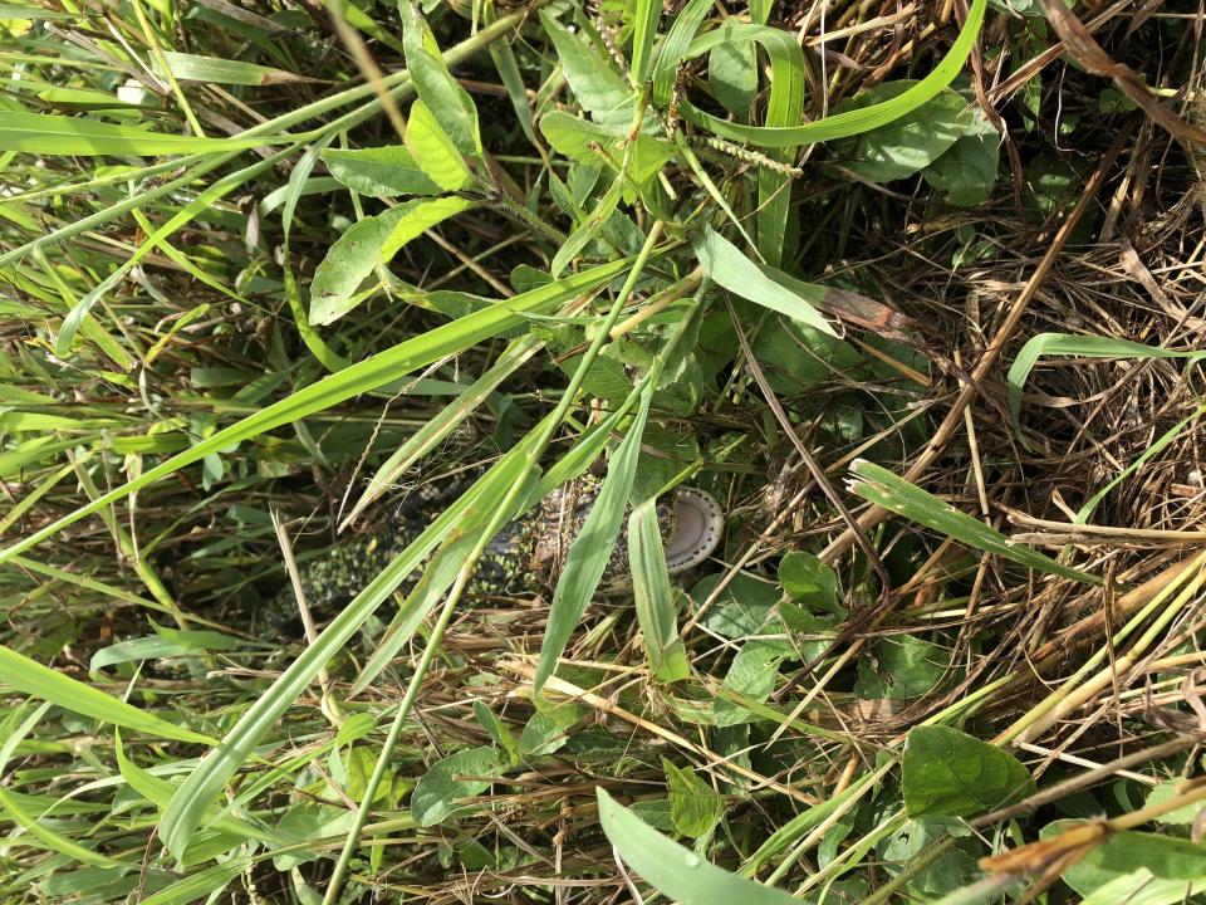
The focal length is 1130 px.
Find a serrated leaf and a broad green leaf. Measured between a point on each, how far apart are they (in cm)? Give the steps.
Serrated leaf: at (371, 252), depth ~ 54.8 cm
Broad green leaf: at (950, 519), depth ~ 52.4 cm
Difference across the image ~ 30.2 cm
Depth difference = 54.8 - 52.4 = 2.4 cm
Total distance = sqrt(difference across the image**2 + depth difference**2) = sqrt(30.2**2 + 2.4**2) = 30.3 cm
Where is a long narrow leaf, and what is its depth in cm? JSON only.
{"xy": [591, 548], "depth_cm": 51.5}
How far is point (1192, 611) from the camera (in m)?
0.512
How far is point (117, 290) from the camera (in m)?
0.717
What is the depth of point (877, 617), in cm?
58.2
